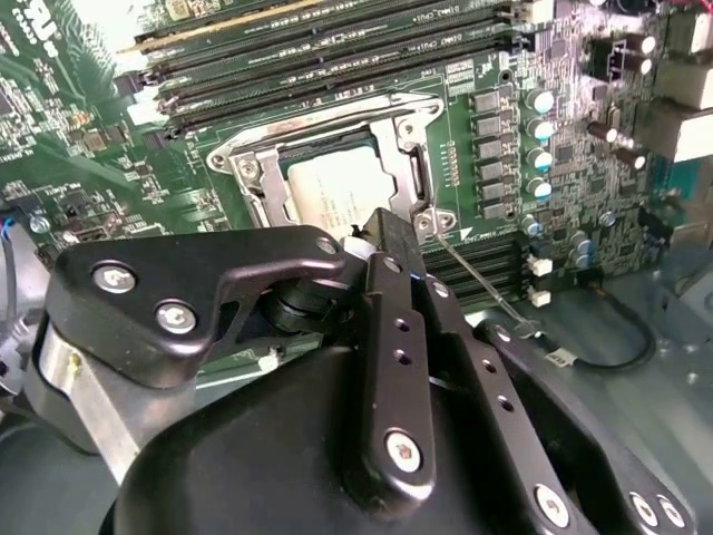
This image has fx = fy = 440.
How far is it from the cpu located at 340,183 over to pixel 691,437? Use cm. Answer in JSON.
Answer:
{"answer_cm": 17.3}
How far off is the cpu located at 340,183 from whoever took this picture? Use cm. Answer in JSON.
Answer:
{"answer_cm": 19.2}
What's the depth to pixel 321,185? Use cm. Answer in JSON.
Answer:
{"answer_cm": 19.2}
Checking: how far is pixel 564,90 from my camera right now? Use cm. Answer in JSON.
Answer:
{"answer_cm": 18.7}
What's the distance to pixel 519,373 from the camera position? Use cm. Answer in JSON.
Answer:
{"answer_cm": 10.4}
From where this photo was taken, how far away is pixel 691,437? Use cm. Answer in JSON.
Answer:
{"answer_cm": 17.1}
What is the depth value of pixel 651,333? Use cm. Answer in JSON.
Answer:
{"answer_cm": 20.5}
